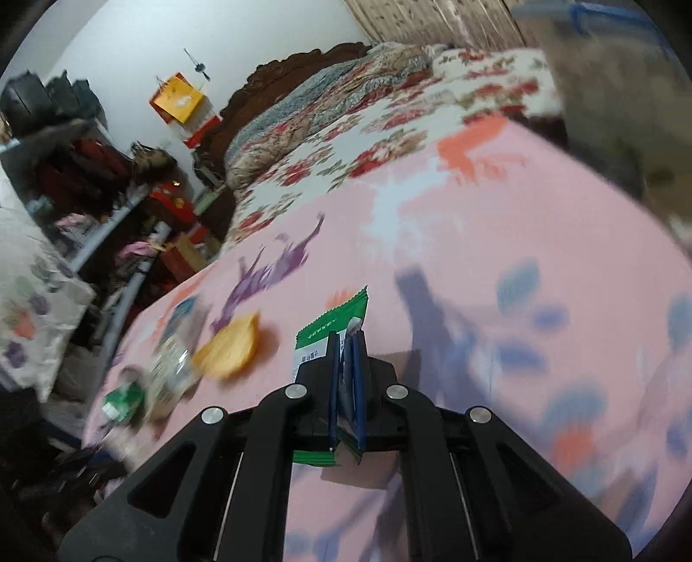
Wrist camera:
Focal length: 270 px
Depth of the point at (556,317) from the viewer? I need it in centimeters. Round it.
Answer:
approximately 12 centimetres
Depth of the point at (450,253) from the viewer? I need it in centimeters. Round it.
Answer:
approximately 21 centimetres
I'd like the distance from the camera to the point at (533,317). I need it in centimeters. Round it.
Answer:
approximately 13 centimetres
